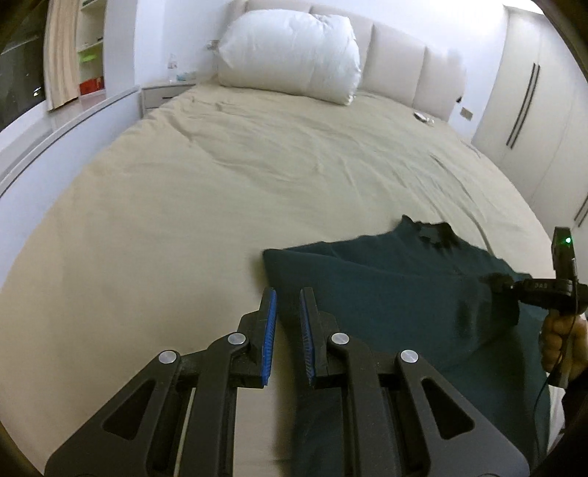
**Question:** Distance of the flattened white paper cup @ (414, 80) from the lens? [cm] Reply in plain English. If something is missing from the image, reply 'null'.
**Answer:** null

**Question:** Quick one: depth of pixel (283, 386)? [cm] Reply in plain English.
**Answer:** The camera sees pixel (283, 386) at a depth of 15.6cm.

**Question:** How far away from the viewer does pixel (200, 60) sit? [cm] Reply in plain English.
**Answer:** Pixel (200, 60) has a depth from the camera of 103.3cm.

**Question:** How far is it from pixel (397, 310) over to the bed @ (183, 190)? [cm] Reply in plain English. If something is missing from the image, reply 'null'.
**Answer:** Taking depth into account, pixel (397, 310) and the bed @ (183, 190) are 31.3cm apart.

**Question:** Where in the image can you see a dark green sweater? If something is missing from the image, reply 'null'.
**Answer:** (385, 290)

